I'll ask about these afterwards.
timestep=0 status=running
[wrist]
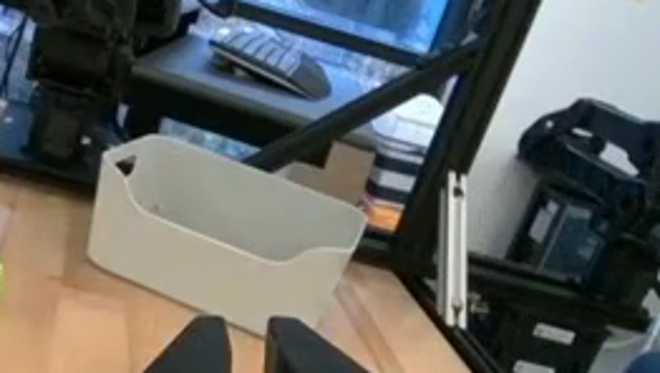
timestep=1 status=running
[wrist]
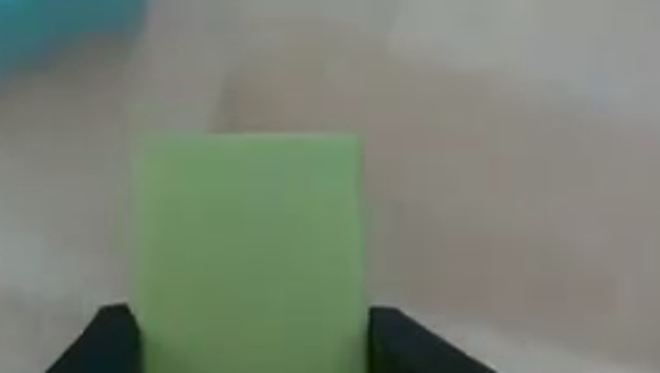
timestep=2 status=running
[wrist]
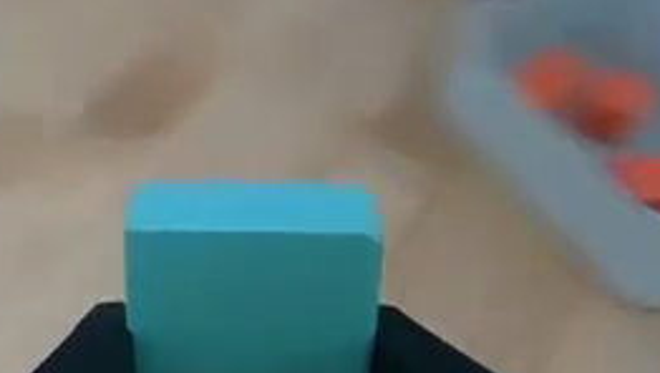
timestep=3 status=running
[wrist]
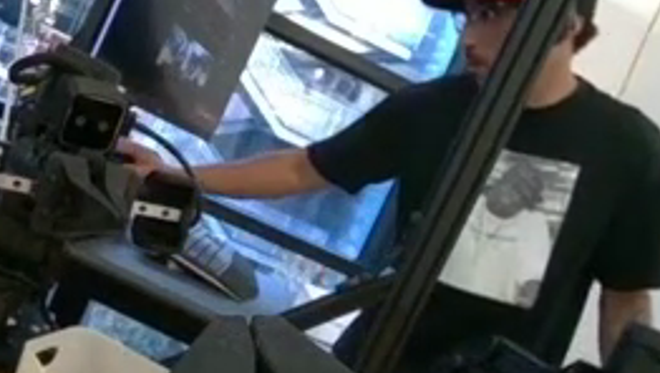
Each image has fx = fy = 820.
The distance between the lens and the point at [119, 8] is 100.3 centimeters.
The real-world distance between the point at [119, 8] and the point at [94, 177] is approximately 44.4 centimeters.
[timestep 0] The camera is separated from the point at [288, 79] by 127.4 centimeters.
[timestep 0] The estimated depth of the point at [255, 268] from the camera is 56.8 centimeters.
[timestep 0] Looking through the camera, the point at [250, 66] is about 126.7 centimeters away.
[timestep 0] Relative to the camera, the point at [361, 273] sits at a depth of 80.9 centimeters.
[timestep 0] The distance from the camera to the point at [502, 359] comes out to 89.7 centimeters.
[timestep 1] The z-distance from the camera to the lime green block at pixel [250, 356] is 10.3 centimeters.
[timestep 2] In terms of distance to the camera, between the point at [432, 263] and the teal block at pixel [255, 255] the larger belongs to the point at [432, 263].
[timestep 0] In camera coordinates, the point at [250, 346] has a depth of 56.9 centimeters.
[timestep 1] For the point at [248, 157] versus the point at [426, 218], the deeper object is the point at [426, 218].
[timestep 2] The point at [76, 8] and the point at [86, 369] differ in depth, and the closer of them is the point at [86, 369].
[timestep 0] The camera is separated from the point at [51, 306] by 51.5 centimeters.
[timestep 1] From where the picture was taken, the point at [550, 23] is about 17.4 centimeters away.
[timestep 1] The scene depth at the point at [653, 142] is 17.5 centimeters.
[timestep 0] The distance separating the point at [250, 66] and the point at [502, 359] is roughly 60.2 centimeters.
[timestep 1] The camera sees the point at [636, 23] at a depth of 17.9 centimeters.
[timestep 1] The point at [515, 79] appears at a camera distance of 16.9 centimeters.
